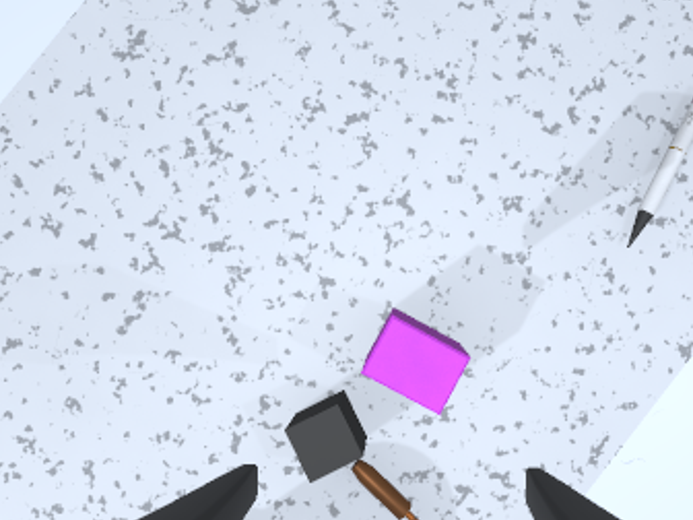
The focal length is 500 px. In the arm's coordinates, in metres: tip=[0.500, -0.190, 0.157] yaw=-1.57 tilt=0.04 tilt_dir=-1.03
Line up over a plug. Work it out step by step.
Plug: at (384, 492)
Spot straight below the gripper: (394, 394)
Offset right in the picture ≈ -0.004 m
Offset up in the picture ≈ -0.047 m
Picture right, in the arm's axes = (cos(yaw), sin(yaw)) = (cos(-1.57), sin(-1.57)) = (0.001, -1.000)
Picture up, in the arm's axes = (-sin(yaw), cos(yaw)) = (1.000, 0.001)
Move = offset right * picture right + offset up * picture up = -0.004 * (0.001, -1.000) + (-0.047) * (1.000, 0.001) = (-0.047, 0.004) m
New position = tip + move = (0.500, -0.190) + (-0.047, 0.004) = (0.453, -0.186) m
Distance to move = sqrt((-0.047)^2 + 0.004^2) = 0.047 m
Lined up before moving (within 0.02 m)? 0.047 >= 0.02, so no
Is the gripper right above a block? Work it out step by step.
Block: at (415, 362)
Spot straight below the gripper: (394, 394)
Offset right in the picture ≈ 0.009 m
Offset up in the picture ≈ 0.025 m
Picture right, in the arm's axes = (cos(yaw), sin(yaw)) = (cos(-1.57), sin(-1.57)) = (0.001, -1.000)
Picture up, in the arm's axes = (-sin(yaw), cos(yaw)) = (1.000, 0.001)
Move = offset right * picture right + offset up * picture up = 0.009 * (0.001, -1.000) + 0.025 * (1.000, 0.001) = (0.025, -0.009) m
New position = tip + move = (0.500, -0.190) + (0.025, -0.009) = (0.525, -0.199) m
Distance to move = sqrt(0.025^2 + (-0.009)^2) = 0.027 m
Lined up (within 0.02 m)? 0.027 >= 0.02, so no
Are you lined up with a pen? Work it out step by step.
Pen: at (673, 159)
Spot straight below the gripper: (394, 394)
Offset right in the picture ≈ 0.142 m
Offset up in the picture ≈ 0.123 m
Picture right, in the arm's axes = (cos(yaw), sin(yaw)) = (cos(-1.57), sin(-1.57)) = (0.001, -1.000)
Picture up, in the arm's axes = (-sin(yaw), cos(yaw)) = (1.000, 0.001)
Move = offset right * picture right + offset up * picture up = 0.142 * (0.001, -1.000) + 0.123 * (1.000, 0.001) = (0.123, -0.142) m
New position = tip + move = (0.500, -0.190) + (0.123, -0.142) = (0.623, -0.332) m
Distance to move = sqrt(0.123^2 + (-0.142)^2) = 0.188 m
Lined up (within 0.02 m)? 0.188 >= 0.02, so no
